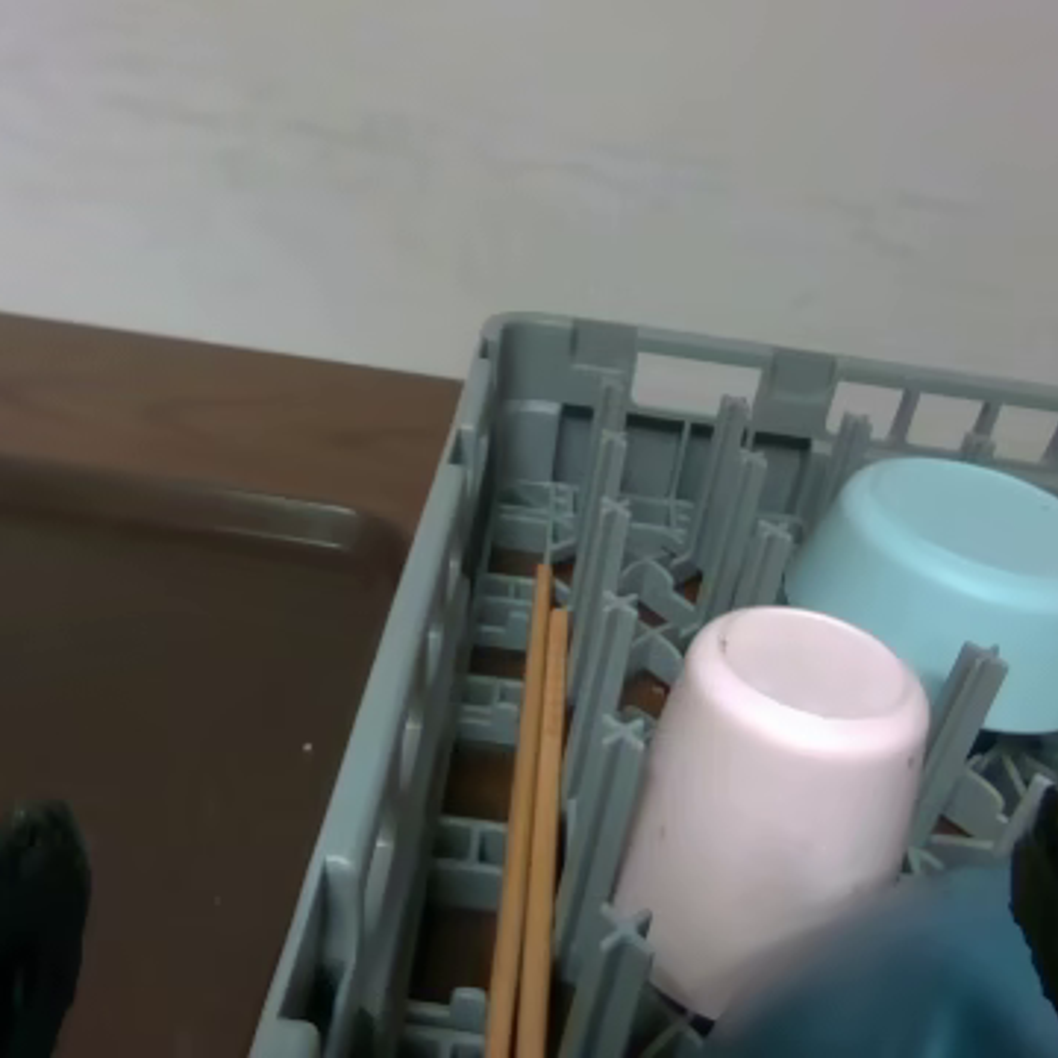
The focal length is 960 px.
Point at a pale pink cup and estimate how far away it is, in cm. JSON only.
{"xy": [768, 836], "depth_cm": 21.0}
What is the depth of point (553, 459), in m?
0.472
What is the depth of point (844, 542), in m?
0.333
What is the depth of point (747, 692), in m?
0.212
